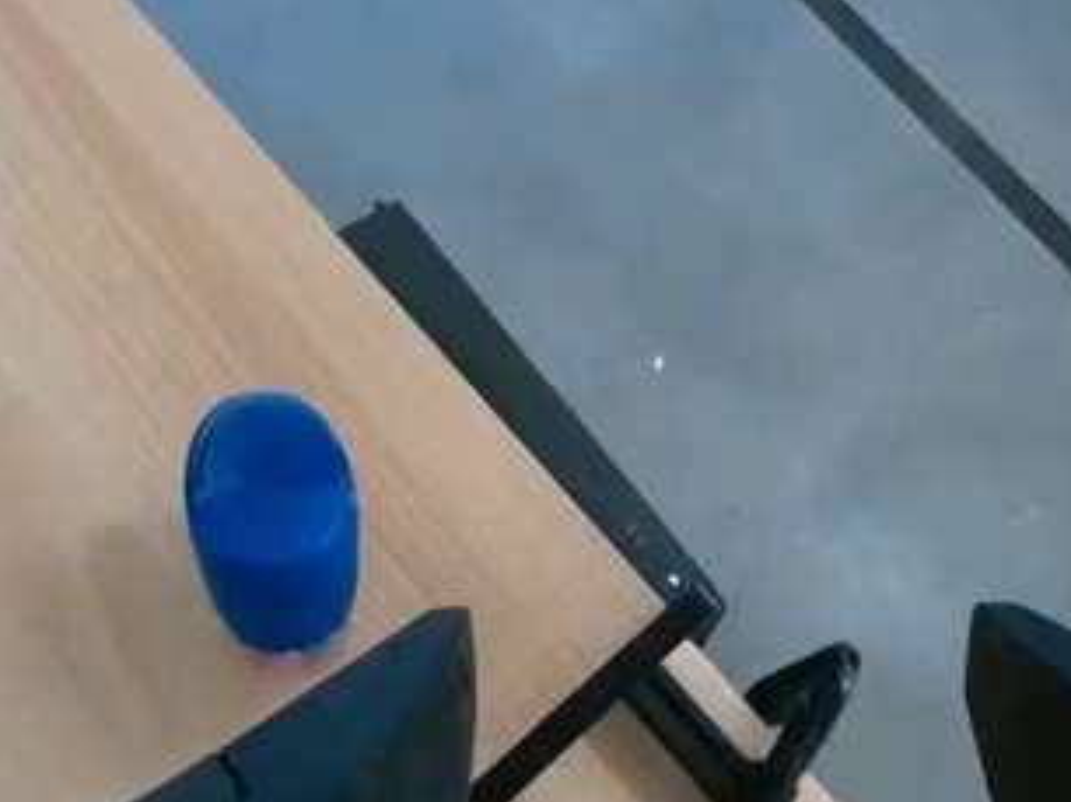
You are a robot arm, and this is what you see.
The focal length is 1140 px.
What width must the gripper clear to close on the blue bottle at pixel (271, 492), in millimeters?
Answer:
About 39 mm.
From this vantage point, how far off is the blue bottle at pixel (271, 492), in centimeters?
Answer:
About 27.4 cm.
